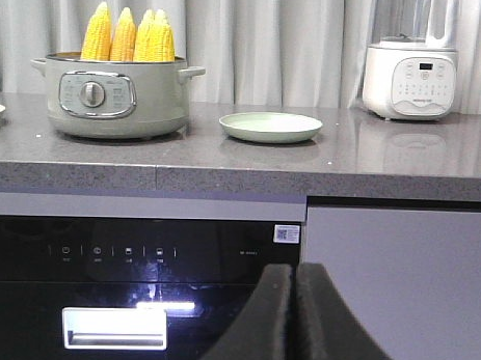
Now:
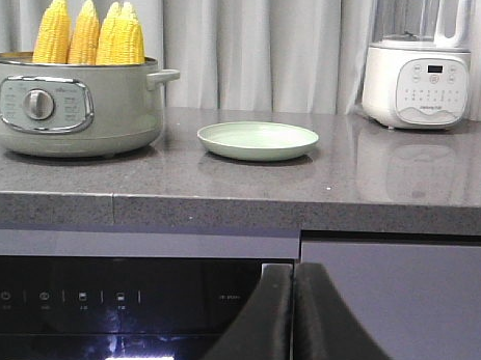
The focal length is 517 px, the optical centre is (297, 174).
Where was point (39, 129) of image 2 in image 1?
[92, 114]
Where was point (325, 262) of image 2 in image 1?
[327, 224]
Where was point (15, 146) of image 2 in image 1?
[70, 129]
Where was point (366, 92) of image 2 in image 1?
[365, 88]
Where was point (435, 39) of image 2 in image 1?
[427, 41]
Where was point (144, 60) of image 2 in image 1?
[175, 59]
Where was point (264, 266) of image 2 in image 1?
[277, 226]
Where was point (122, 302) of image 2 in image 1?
[160, 256]
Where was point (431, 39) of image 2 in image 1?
[423, 41]
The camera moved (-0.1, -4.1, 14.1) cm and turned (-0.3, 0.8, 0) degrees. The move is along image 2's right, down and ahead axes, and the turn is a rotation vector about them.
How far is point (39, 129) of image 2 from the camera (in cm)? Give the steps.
Same point in image 1: (92, 114)
Lens distortion: small
Corrected for the turn = (92, 114) rotated by (0.3, -0.8, 0) degrees = (83, 111)
Disparity in x = 83 − 39 = 44 px
Pixels from centre = 83 − 297 = -214 px
Depth = (focal length × move right − pixels from centre × move ahead) ÷ disparity = (517 × (-0.1) − (-214) × 14.1) ÷ 44 = (-51.7 − (-3017.4)) ÷ 44 = 2965.7 ÷ 44 = 67.4 cm
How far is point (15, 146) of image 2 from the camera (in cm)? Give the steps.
Same point in image 1: (70, 129)
Lens distortion: small
Corrected for the turn = (70, 129) rotated by (0.3, -0.8, 0) degrees = (61, 126)
Disparity in x = 61 − 15 = 46 px
Pixels from centre = 61 − 297 = -236 px
Depth = (focal length × move right − pixels from centre × move ahead) ÷ disparity = (517 × (-0.1) − (-236) × 14.1) ÷ 46 = (-51.7 − (-3327.6)) ÷ 46 = 3275.9 ÷ 46 = 71.2 cm
